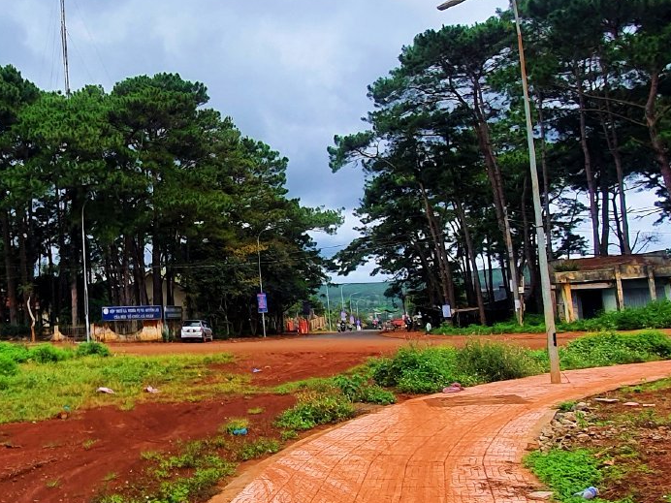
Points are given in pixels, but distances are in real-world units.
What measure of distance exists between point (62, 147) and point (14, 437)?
3023 cm

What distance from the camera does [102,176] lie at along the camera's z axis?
3801 centimetres

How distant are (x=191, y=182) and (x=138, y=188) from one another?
11.5 ft

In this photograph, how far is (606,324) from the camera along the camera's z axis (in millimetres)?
35000

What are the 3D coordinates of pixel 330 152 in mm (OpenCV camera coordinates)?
(-931, -6309, 48767)

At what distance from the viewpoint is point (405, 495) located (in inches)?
254

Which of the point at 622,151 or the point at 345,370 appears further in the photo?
the point at 622,151

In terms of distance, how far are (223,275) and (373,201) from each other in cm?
1097

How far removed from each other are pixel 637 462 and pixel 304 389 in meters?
7.77

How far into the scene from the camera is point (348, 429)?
9962 mm

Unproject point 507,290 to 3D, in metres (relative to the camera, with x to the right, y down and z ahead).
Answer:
(9.73, 2.45, 51.90)

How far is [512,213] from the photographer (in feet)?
171

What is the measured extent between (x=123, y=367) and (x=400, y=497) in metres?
14.5

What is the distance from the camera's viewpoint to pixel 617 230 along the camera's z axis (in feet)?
160

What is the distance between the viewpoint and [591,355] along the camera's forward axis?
2113 cm

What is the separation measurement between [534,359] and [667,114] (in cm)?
2170

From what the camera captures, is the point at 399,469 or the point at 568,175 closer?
the point at 399,469

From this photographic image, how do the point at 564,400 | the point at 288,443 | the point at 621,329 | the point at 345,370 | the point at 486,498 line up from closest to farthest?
the point at 486,498 < the point at 288,443 < the point at 564,400 < the point at 345,370 < the point at 621,329

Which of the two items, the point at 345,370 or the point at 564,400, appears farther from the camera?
the point at 345,370

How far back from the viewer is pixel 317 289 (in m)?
62.5

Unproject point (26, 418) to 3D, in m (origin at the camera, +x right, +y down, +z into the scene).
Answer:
(-4.78, 2.64, 10.57)

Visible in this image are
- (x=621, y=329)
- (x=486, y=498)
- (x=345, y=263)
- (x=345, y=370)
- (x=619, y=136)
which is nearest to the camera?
(x=486, y=498)

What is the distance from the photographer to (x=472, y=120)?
45.2 meters
